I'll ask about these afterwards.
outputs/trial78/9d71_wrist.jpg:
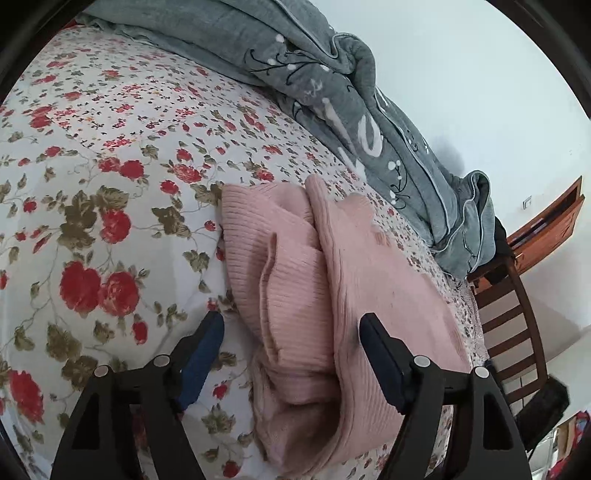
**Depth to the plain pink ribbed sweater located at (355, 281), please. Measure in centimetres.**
14.2

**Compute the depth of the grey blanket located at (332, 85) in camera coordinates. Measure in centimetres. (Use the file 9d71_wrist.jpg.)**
31.5

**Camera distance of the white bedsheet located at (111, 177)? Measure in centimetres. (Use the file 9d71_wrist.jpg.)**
9.5

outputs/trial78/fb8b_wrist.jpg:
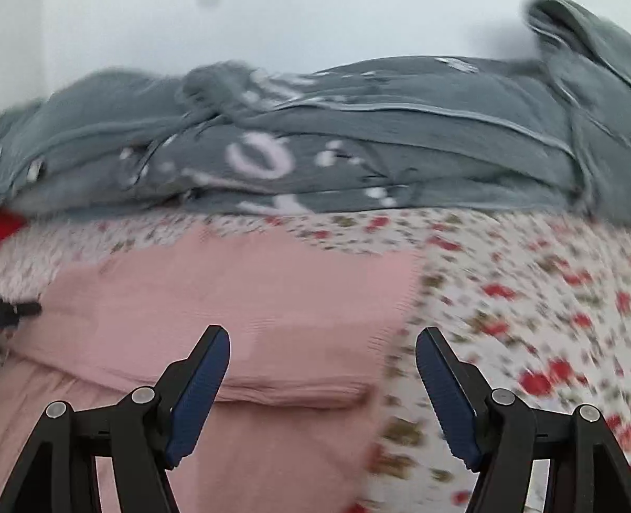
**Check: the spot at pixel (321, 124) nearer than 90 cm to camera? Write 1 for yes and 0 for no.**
1

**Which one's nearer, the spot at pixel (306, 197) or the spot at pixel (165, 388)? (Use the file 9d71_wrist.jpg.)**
spot at pixel (165, 388)

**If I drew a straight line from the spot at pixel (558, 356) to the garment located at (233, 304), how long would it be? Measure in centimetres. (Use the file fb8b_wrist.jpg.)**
25.7

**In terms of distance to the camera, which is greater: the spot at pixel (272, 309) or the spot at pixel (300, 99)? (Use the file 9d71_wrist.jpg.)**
spot at pixel (300, 99)

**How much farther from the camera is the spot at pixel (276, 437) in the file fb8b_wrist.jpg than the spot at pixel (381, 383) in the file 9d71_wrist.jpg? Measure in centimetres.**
7.7

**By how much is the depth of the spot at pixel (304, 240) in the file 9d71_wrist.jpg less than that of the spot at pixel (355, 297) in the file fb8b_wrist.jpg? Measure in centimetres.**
10.5

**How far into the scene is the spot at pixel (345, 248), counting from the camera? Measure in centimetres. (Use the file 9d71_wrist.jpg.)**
15.7

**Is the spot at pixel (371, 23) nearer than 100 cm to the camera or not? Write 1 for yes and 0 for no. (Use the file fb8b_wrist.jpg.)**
1

